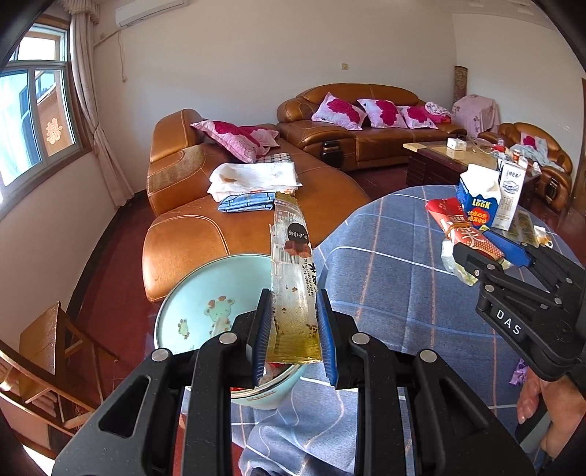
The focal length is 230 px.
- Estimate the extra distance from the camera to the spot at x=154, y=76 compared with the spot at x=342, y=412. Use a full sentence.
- Along the optical axis, the spot at x=154, y=76 is offset behind the spot at x=342, y=412 by 137.0 centimeters.
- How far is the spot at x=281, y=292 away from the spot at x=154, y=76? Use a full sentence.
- Between the spot at x=281, y=292 and the spot at x=154, y=76, the distance is 264.5 centimeters.
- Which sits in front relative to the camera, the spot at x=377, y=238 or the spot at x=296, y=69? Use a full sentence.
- Between the spot at x=377, y=238 and the spot at x=296, y=69, the one that comes first in depth is the spot at x=377, y=238.
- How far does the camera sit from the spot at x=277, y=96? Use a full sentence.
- Along the camera's viewing axis, the spot at x=277, y=96 is 213.7 centimeters out.
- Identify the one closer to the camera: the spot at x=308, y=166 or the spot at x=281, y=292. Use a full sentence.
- Depth-wise, of the spot at x=308, y=166 and the spot at x=281, y=292, the nearer is the spot at x=281, y=292.
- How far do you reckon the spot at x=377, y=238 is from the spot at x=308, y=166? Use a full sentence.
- A string stretched from the spot at x=377, y=238 to the spot at x=308, y=166 would measure 93.0 centimeters.
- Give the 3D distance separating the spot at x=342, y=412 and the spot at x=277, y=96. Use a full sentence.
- The actual distance between the spot at x=342, y=412 and the spot at x=277, y=96 is close to 265.3 centimeters.
